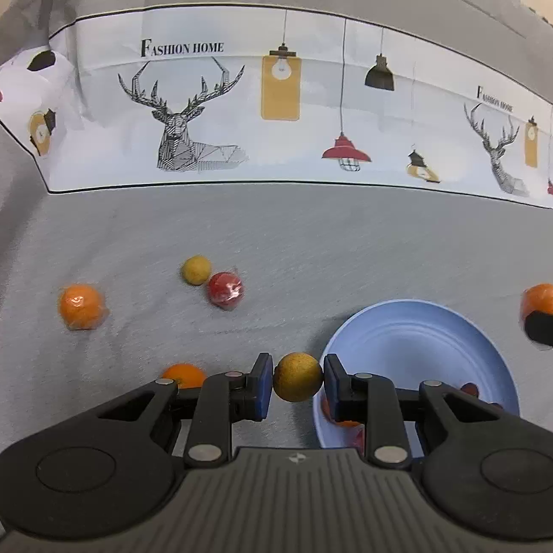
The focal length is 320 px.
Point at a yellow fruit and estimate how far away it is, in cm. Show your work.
Pixel: (197, 269)
Edge pixels: (185, 282), (208, 259)
Size in the image = sqrt((208 - 185)**2 + (282 - 259)**2) = 33 px
Real size ~ 3.0 cm
Depth = focal length * real size / size in the image = 320 * 3.0 / 33 = 29.1 cm
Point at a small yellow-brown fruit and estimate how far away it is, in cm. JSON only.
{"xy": [297, 377], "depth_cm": 14.0}
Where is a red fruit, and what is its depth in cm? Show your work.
Pixel: (225, 290)
Edge pixels: (225, 271), (225, 309)
Size in the image = 309 - 271 = 38 px
Real size ~ 3.3 cm
Depth = focal length * real size / size in the image = 320 * 3.3 / 38 = 27.8 cm
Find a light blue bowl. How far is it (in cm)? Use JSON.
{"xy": [416, 340], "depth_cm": 28.0}
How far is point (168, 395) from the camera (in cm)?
8.4
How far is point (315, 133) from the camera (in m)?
0.449
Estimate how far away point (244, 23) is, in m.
0.353
